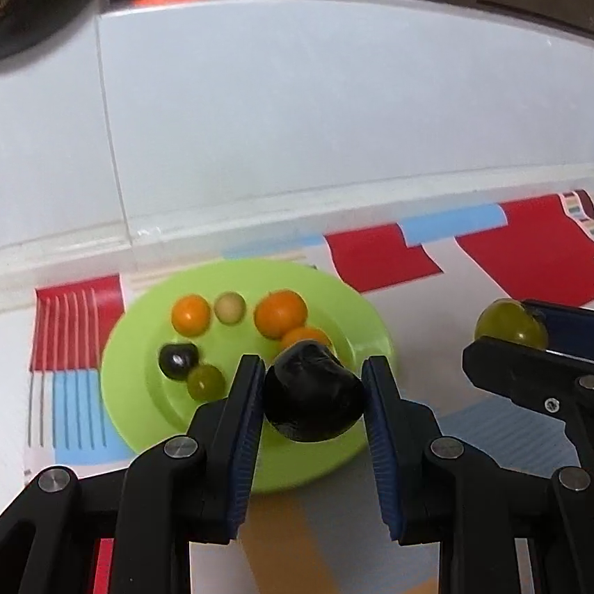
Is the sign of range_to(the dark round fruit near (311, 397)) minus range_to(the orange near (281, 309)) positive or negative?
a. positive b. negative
b
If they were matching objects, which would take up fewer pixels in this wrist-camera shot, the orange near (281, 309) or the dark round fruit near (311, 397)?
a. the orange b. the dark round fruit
a
